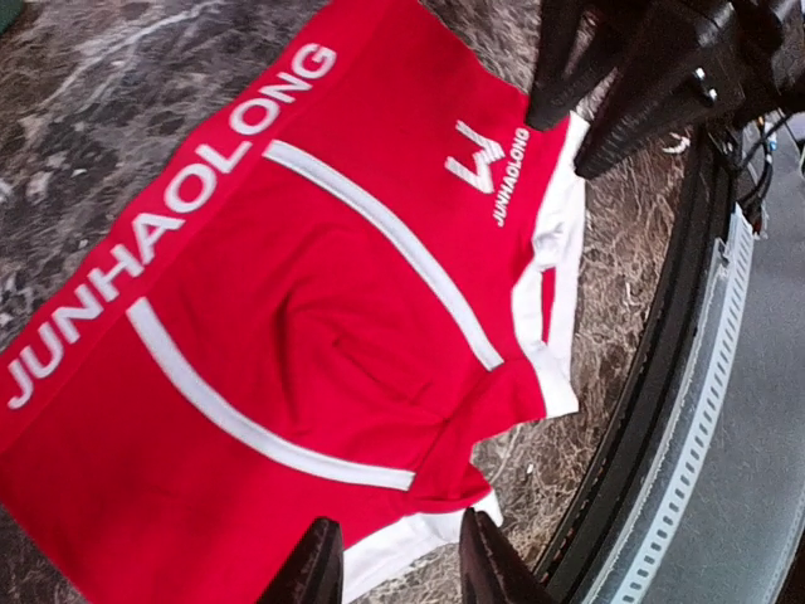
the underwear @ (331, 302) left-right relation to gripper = Left.
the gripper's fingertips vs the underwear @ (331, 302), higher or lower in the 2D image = Lower.
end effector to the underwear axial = 10 cm.
